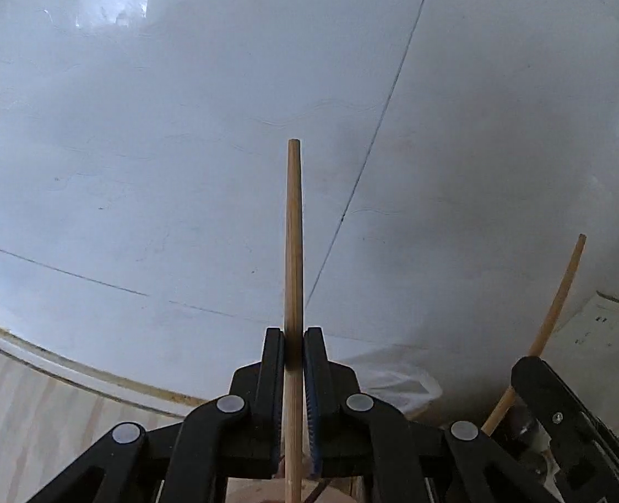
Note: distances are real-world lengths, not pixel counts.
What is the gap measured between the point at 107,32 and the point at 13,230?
0.596ft

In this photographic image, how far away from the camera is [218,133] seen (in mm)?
151

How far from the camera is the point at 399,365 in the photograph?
0.915 ft

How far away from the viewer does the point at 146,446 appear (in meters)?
0.06

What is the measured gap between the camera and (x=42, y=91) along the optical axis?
127 millimetres

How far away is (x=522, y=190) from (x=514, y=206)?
1.2 centimetres

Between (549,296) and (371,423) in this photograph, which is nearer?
(371,423)

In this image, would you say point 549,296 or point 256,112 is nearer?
point 256,112

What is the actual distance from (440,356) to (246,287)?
0.18m

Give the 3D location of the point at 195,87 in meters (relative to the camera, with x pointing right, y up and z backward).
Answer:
(-0.051, 0.075, -0.135)

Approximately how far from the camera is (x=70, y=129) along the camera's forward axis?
0.473 feet

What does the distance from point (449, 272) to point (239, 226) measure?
135 mm

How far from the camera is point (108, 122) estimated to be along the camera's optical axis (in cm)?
14.4

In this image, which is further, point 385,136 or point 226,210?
point 226,210

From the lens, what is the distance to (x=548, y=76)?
0.395 ft

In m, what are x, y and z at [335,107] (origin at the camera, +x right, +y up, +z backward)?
(0.012, 0.065, -0.143)

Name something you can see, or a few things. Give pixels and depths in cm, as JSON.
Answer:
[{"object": "white tiled wall", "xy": [178, 95], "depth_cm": 13.7}, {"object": "chopstick", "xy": [294, 232], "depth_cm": 14.2}]

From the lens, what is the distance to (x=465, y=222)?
0.596ft
